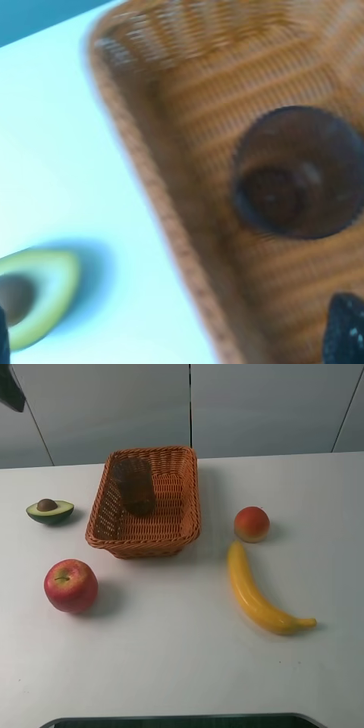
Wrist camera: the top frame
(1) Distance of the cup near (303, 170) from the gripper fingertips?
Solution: 25 cm
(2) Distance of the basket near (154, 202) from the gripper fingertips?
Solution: 18 cm
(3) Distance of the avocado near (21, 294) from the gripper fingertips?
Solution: 22 cm
